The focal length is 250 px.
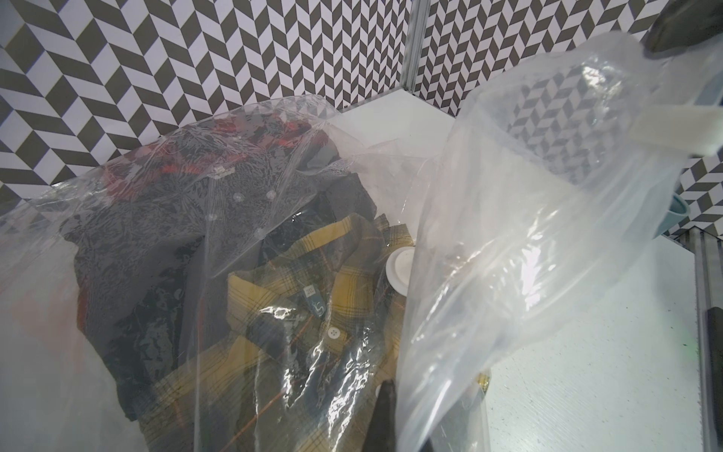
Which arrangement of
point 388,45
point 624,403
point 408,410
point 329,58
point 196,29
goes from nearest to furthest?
1. point 408,410
2. point 624,403
3. point 196,29
4. point 329,58
5. point 388,45

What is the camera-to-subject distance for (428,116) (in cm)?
60.7

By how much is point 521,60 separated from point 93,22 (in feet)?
2.153

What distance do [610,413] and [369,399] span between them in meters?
0.278

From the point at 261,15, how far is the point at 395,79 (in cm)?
37.3

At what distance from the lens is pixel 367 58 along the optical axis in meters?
0.553

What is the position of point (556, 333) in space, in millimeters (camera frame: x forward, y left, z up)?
(313, -226, -115)

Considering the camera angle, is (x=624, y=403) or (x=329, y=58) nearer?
(x=624, y=403)

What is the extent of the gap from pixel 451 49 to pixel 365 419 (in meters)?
0.691

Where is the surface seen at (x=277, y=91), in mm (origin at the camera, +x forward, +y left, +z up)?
(448, 172, 238)

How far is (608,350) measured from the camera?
1.017 ft

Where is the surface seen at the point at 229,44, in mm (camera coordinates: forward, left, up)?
(362, 208, 255)

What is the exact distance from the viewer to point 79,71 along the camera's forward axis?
277 millimetres

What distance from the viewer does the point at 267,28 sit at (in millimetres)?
387

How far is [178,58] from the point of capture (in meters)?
0.331

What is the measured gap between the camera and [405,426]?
67mm

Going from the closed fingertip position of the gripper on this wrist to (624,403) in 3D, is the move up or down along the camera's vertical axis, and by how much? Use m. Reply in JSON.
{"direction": "down", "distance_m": 0.124}

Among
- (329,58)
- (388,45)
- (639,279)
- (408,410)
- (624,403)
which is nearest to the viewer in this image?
(408,410)

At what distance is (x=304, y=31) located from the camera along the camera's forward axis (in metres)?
0.428

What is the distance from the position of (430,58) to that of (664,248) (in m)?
0.594

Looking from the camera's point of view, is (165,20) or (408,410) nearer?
(408,410)

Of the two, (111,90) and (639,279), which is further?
(639,279)

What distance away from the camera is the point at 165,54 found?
0.321m

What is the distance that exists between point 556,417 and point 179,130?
566 millimetres

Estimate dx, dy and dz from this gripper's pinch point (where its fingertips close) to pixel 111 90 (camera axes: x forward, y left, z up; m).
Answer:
(0.207, 0.315, 0.212)

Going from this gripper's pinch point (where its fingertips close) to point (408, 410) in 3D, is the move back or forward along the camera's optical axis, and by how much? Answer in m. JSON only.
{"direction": "back", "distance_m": 0.022}

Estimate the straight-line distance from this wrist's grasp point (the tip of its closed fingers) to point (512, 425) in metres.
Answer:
0.241
